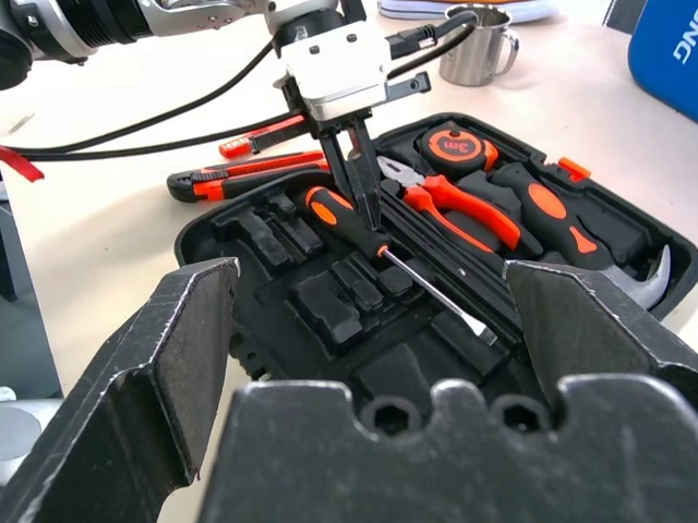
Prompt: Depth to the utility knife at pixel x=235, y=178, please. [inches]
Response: 14.5 inches

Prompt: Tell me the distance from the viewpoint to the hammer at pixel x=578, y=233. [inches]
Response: 11.7 inches

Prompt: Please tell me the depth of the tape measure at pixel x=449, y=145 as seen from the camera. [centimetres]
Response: 37.6 centimetres

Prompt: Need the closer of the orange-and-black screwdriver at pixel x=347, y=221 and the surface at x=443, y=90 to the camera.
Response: the orange-and-black screwdriver at pixel x=347, y=221

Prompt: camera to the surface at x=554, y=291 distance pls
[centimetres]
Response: 8.1 centimetres

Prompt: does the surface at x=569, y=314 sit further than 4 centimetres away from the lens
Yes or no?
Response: yes

